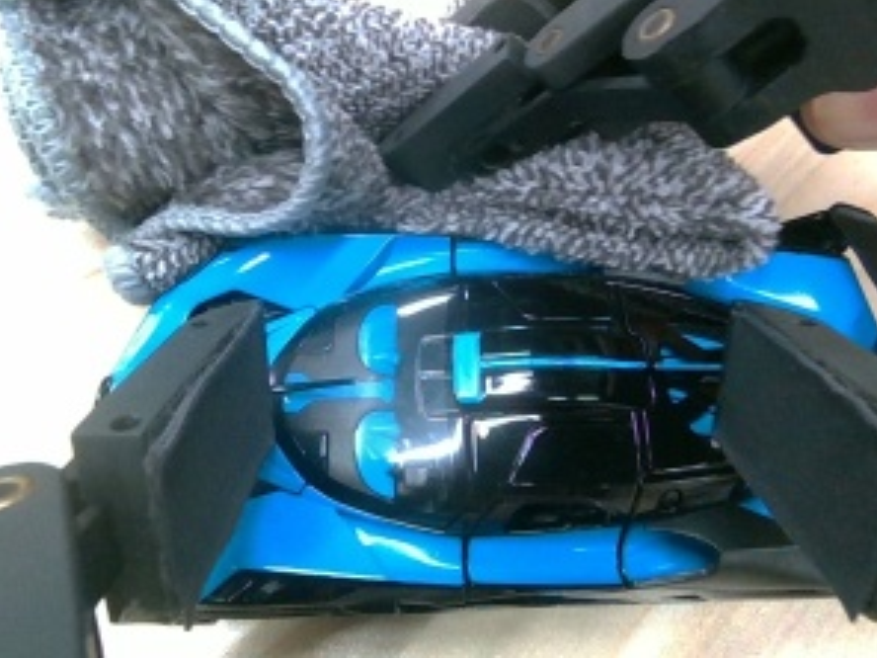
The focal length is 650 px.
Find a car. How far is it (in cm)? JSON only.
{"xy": [496, 472], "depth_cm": 8.7}
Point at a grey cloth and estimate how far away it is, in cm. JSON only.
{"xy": [211, 84], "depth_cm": 11.3}
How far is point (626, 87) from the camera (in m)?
0.090
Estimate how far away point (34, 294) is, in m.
0.136
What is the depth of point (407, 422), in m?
0.091
